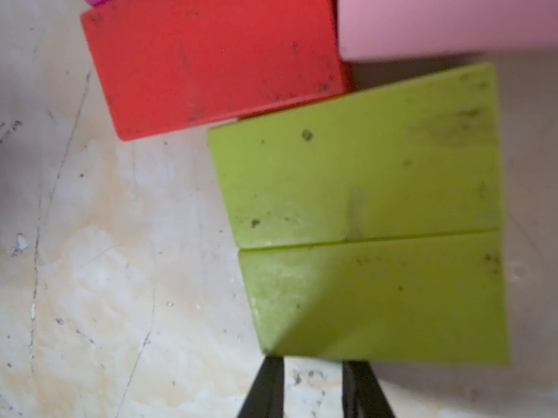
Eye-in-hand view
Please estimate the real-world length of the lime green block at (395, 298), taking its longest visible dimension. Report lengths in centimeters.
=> 5.9 centimeters end to end.
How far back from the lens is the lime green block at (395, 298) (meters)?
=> I'd say 0.072 meters.
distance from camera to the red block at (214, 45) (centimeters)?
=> I'd say 6.8 centimeters.
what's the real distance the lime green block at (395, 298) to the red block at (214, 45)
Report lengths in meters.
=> approx 0.066 meters
